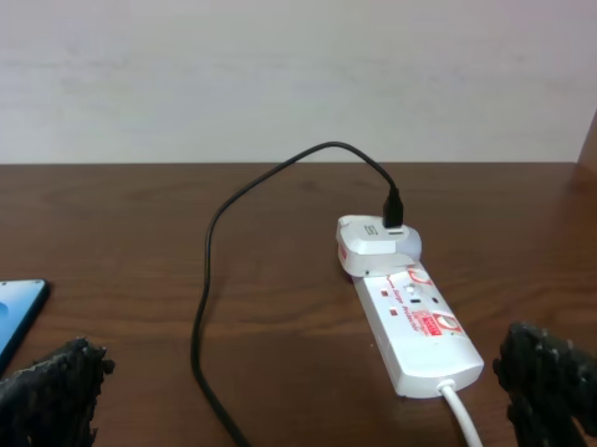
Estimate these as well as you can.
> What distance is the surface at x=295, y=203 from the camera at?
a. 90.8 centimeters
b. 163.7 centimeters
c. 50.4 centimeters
c
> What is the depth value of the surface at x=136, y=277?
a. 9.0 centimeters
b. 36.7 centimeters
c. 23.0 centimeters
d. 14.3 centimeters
b
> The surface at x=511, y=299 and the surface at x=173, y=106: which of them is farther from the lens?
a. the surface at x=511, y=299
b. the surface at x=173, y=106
b
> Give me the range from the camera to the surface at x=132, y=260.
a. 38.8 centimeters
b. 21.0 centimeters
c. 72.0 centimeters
a
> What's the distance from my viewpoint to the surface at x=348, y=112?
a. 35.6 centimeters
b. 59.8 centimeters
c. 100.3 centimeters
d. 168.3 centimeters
b
